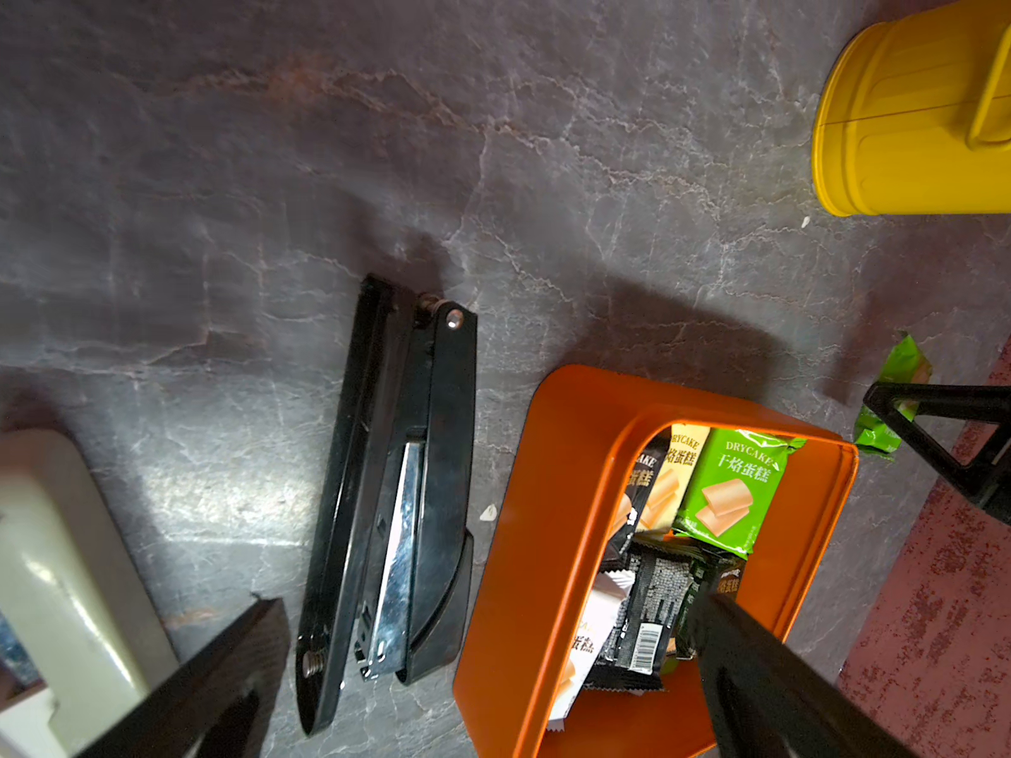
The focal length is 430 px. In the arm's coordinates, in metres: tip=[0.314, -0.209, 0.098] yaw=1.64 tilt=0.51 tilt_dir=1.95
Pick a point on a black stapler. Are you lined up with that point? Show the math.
Black stapler: at (407, 499)
Spot straight below the gripper: (406, 479)
Offset right in the image ~ 0.000 m
Offset up in the image ~ -0.007 m
Image right, in the arm's axes = (cos(yaw), sin(yaw)) = (cos(1.64), sin(1.64)) = (-0.069, 0.998)
Image up, in the arm's axes = (-sin(yaw), cos(yaw)) = (-0.998, -0.069)
Move = offset right * image right + offset up * image up = 0.000 * (-0.069, 0.998) + (-0.007) * (-0.998, -0.069) = (0.007, 0.000) m
Goal = tip + move = (0.314, -0.209) + (0.007, 0.000) = (0.321, -0.209) m
Distance to move = sqrt(0.007**2 + 0.000**2) = 0.007 m
Lined up (within 0.02 m)? 0.007 < 0.02, so yes
